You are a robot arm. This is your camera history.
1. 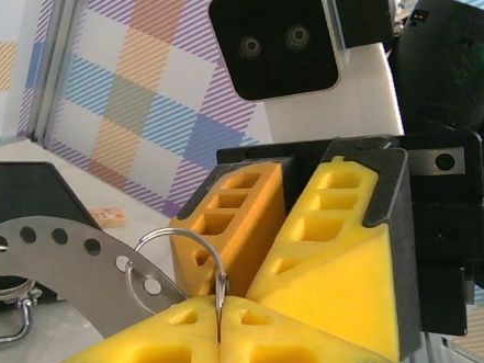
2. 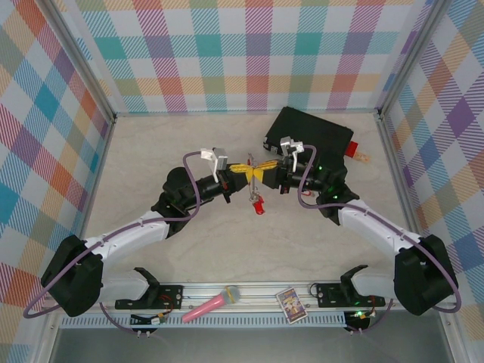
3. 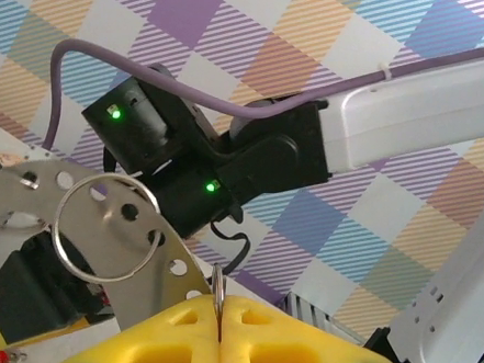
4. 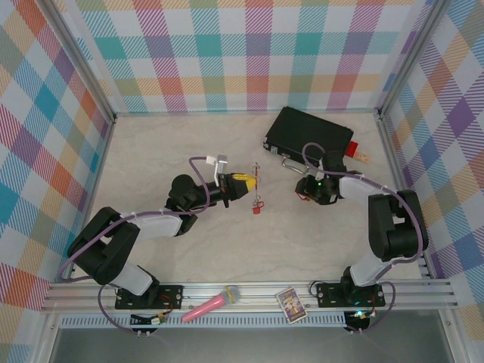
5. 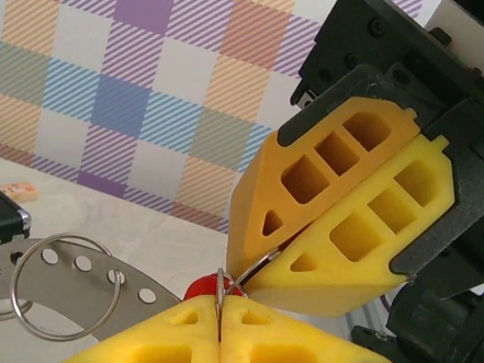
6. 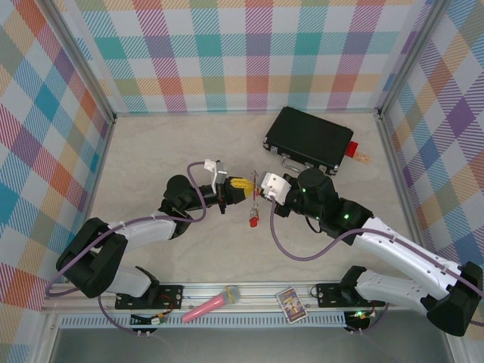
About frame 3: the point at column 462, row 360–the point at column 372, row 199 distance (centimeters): 35.2
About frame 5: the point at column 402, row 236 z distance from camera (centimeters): 11.0
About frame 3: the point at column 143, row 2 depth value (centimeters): 65.1
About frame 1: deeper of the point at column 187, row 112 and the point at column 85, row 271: point at column 187, row 112
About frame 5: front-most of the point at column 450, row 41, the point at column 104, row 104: point at column 450, row 41
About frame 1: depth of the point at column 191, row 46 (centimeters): 71.2
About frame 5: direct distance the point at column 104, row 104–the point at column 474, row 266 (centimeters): 64.9
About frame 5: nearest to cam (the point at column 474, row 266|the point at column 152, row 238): point at column 474, row 266
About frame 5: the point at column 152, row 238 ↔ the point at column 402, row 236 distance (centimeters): 51.4
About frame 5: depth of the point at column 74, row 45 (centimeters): 67.3
